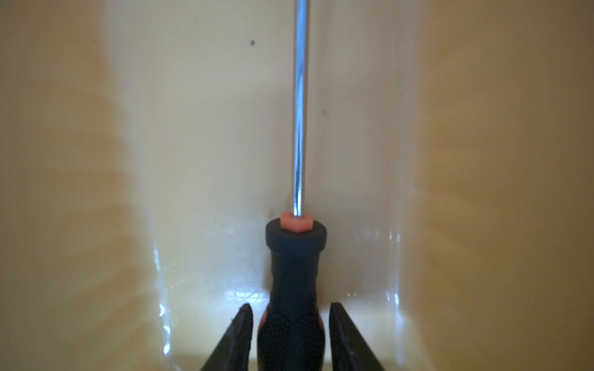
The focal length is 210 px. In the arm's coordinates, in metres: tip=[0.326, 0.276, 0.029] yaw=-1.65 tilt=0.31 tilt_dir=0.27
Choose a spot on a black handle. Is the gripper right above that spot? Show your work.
Black handle: at (294, 273)
Spot straight below the gripper: (293, 309)
Offset right in the image ≈ 0.000 m
Offset up in the image ≈ 0.021 m
Image right, in the arm's axes = (cos(yaw), sin(yaw)) = (cos(-1.65), sin(-1.65)) = (-0.079, -0.997)
Image up, in the arm's axes = (-sin(yaw), cos(yaw)) = (0.997, -0.079)
Move = offset right × image right + offset up × image up = 0.000 × (-0.079, -0.997) + 0.021 × (0.997, -0.079) = (0.021, -0.002) m
New position = tip + move = (0.326, 0.276) + (0.021, -0.002) = (0.347, 0.274) m
Length of the move = √(0.021² + (-0.002)²) = 0.021 m
Lined up (within 0.02 m)? 0.021 ≥ 0.02, so no
